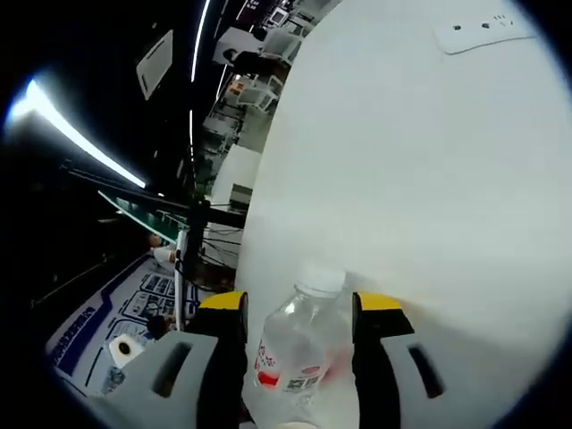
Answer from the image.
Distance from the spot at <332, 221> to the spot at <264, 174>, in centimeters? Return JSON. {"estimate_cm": 27.6}
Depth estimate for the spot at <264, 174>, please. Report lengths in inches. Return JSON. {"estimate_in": 16.5}
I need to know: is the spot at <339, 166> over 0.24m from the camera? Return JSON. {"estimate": false}
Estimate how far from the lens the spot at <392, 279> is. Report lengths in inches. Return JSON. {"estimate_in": 4.2}
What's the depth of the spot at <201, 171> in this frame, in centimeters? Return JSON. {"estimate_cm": 488.6}
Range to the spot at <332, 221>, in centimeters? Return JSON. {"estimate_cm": 17.9}
